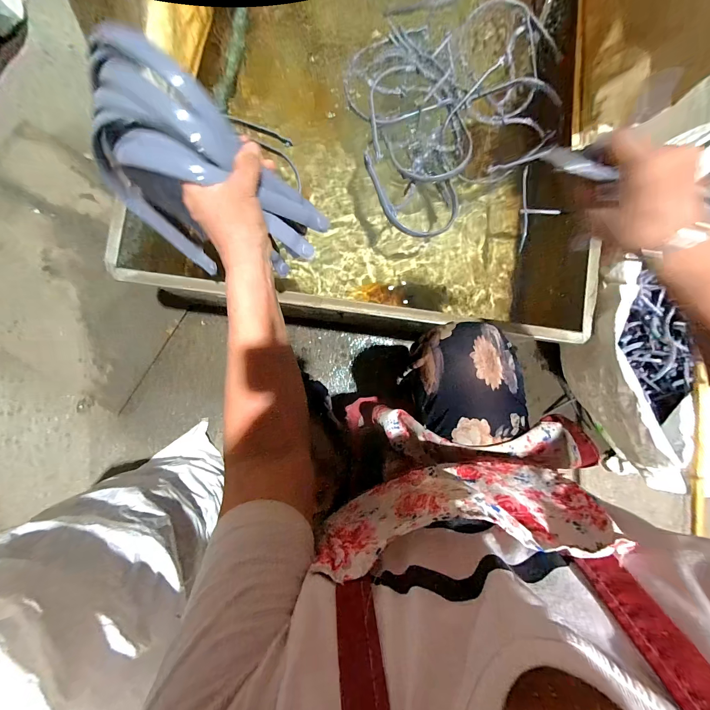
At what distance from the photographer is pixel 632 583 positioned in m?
0.166

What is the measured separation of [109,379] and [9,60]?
0.855 meters

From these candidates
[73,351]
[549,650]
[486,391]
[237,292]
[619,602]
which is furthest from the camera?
[73,351]

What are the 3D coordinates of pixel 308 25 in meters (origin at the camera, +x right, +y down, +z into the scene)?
(-0.093, -0.665, 0.634)

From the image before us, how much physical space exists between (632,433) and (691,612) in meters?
0.500

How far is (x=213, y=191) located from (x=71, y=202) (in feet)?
2.574

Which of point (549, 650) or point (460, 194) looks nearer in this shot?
point (549, 650)

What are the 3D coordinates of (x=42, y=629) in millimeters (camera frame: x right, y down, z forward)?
(-303, 266, 305)

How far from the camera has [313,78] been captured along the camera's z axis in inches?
25.00

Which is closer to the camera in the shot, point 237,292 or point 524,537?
point 524,537

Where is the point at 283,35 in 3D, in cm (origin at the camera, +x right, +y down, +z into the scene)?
(-14.6, -64.7, 63.5)

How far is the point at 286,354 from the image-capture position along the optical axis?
328mm

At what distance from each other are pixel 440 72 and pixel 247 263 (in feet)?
2.185

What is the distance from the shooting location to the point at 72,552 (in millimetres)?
397

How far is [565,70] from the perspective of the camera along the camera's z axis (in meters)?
0.640

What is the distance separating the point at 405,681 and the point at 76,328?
3.143 feet

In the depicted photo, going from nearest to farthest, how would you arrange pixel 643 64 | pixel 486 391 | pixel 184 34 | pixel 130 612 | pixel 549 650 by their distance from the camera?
pixel 549 650, pixel 486 391, pixel 130 612, pixel 643 64, pixel 184 34

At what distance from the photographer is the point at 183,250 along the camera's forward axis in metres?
0.430

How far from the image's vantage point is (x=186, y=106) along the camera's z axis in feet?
0.891

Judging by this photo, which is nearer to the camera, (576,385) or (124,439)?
(576,385)

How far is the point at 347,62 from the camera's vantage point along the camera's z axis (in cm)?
63.2

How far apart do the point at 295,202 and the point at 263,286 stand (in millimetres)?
114

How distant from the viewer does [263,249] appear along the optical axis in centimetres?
30.9
